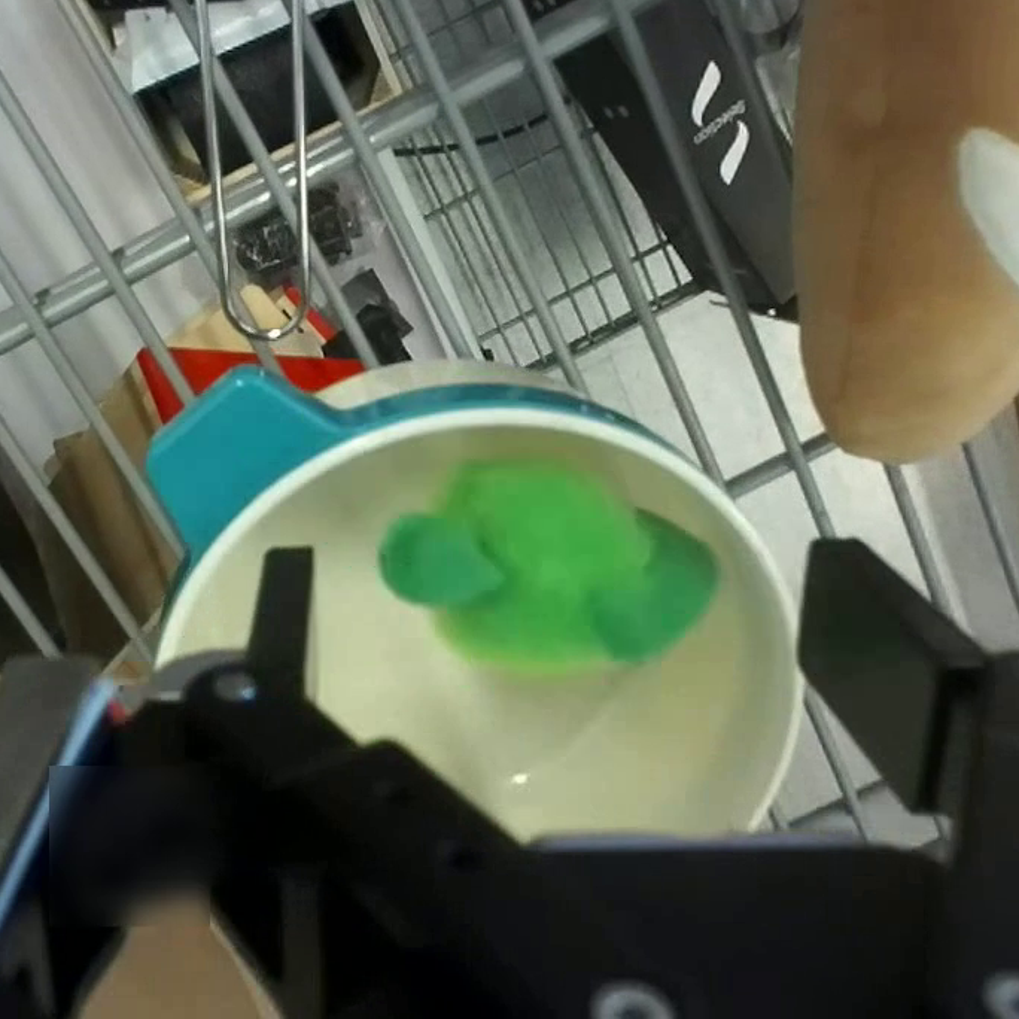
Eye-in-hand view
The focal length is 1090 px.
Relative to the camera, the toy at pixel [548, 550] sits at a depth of 211 mm.
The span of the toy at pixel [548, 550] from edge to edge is 54 mm.
